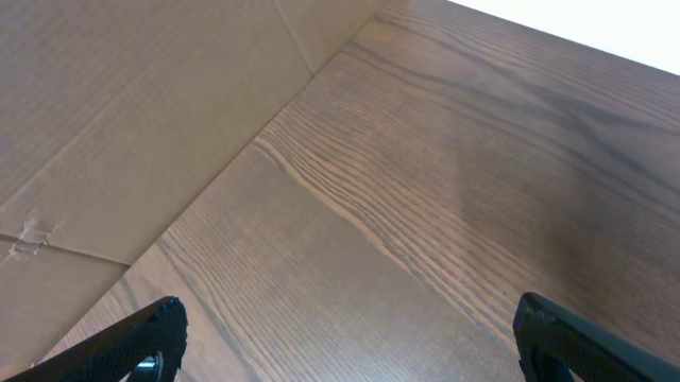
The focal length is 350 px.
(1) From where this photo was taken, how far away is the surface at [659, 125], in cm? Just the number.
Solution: 35.4
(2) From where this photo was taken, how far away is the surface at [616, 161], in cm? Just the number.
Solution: 35.1
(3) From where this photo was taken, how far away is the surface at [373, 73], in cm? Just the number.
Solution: 48.9
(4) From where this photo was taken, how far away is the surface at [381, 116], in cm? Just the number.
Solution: 45.5
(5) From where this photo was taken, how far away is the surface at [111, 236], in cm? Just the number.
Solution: 42.5
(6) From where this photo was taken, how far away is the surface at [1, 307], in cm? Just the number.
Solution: 37.7
